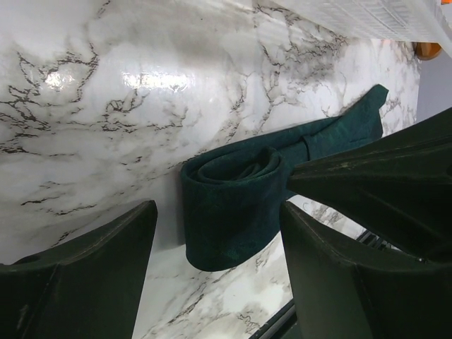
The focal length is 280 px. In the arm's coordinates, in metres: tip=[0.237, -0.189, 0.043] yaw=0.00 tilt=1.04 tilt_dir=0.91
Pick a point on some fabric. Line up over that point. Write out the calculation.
Fabric: pixel (234, 192)
Where the gripper would land: (216, 207)
Offset right in the picture ≈ 0.003 m
Offset up in the picture ≈ 0.010 m
Picture right, in the arm's axes = (cos(yaw), sin(yaw)) = (cos(0.00), sin(0.00)) = (1.000, 0.000)
Picture up, in the arm's axes = (-sin(yaw), cos(yaw)) = (0.000, 1.000)
Move = offset right × picture right + offset up × picture up = 0.003 × (1.000, 0.000) + 0.010 × (0.000, 1.000) = (0.003, 0.010) m
Goal = tip + move = (0.237, -0.189) + (0.003, 0.010) = (0.240, -0.179) m
Length of the move = √(0.003² + 0.010²) = 0.010 m
Already lined up (within 0.02 m)? 0.010 < 0.02, so yes
